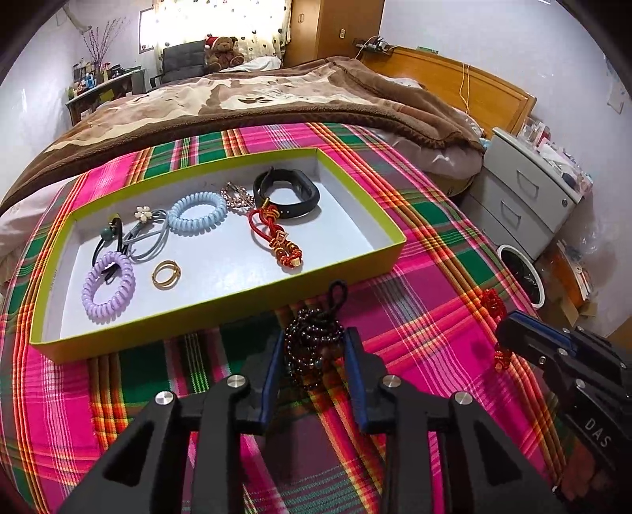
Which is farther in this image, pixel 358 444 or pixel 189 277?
pixel 189 277

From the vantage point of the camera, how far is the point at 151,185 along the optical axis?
0.607 ft

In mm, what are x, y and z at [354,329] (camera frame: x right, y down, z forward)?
(21, 28, 117)

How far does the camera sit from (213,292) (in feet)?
0.50

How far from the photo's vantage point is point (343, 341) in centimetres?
11.5

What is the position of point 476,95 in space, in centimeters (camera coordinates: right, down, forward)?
(86.3, -92.6, 79.6)

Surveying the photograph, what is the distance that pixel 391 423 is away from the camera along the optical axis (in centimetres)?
6.3

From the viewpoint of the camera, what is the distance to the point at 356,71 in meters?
1.10

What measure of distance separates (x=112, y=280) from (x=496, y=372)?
307mm

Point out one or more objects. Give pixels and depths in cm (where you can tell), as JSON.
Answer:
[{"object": "black wristband", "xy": [287, 194], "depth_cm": 22.8}, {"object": "purple coil hair tie", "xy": [109, 284]}, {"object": "flower", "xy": [146, 233]}, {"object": "gold ring", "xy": [165, 273]}, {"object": "plaid cloth", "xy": [414, 277], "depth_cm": 18.3}, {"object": "tray", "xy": [220, 316], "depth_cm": 13.1}]

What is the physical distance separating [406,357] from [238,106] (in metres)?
0.85

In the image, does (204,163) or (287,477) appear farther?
(204,163)

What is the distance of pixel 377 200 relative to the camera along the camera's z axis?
24.1 centimetres

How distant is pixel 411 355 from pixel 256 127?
38.4 centimetres

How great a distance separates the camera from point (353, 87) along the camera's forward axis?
3.459 ft

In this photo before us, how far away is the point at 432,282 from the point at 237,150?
285mm

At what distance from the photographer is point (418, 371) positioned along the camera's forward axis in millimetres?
135

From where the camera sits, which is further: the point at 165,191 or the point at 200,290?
the point at 165,191
